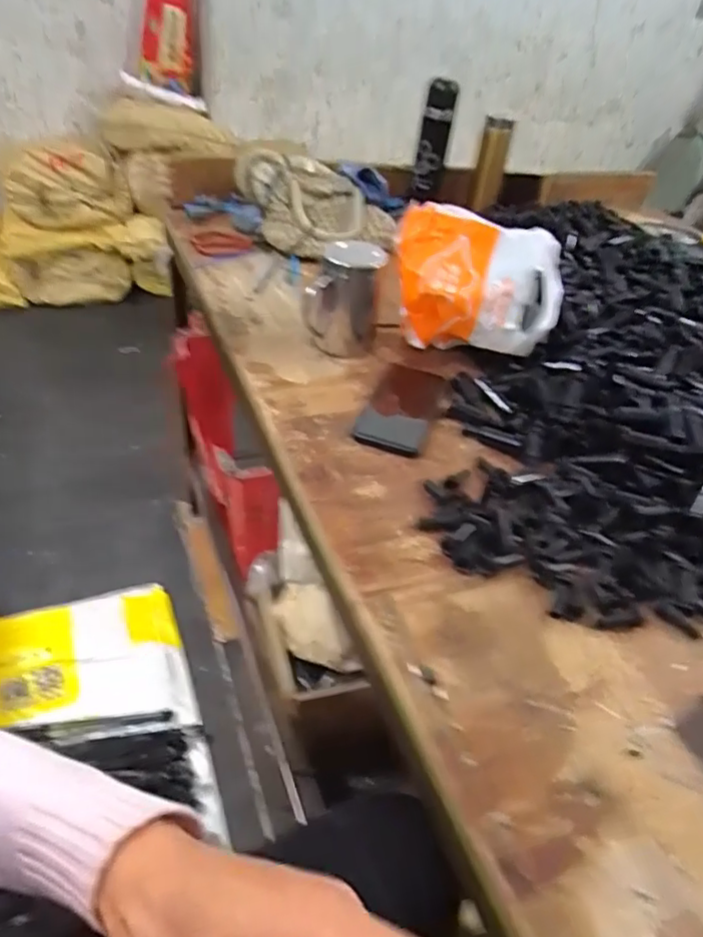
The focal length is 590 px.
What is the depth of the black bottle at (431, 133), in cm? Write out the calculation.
Endpoints: (445, 78), (421, 202)
Real size ≈ 23.6 cm
Size in pixels = √((445 − 421)² + (202 − 78)²) = 126 px
Distance = focal length × real size ÷ size in pixels = 590 × 23.6 ÷ 126 = 110.5 cm
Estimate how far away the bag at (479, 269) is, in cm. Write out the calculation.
Endpoints: (398, 279), (561, 279)
Real size ≈ 19.8 cm
Size in pixels = 561 − 398 = 163 px
Distance = focal length × real size ÷ size in pixels = 590 × 19.8 ÷ 163 = 71.7 cm
